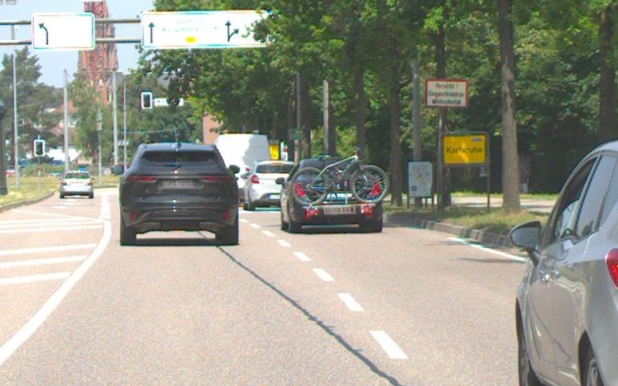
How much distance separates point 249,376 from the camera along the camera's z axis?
18237 mm

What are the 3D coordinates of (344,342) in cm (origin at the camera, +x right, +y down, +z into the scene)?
(27, 115, 2122)

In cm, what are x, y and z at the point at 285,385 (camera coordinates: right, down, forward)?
(-15, 123, 1757)

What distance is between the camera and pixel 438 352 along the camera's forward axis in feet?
66.4

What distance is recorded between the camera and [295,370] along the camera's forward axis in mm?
18643

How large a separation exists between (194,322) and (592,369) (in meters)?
10.2

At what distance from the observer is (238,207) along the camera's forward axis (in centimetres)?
4296

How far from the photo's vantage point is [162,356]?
1981 cm

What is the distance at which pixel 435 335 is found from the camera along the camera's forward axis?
22.1m

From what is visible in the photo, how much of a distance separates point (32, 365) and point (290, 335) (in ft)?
11.6

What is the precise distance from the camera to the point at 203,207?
4259 centimetres

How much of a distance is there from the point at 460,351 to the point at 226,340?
2.14 metres

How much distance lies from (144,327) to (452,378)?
5.49 meters

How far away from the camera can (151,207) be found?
42.7 meters

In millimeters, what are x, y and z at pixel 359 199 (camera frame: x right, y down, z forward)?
(913, 118, 49477)

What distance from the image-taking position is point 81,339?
2165 cm

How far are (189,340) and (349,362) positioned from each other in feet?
8.51
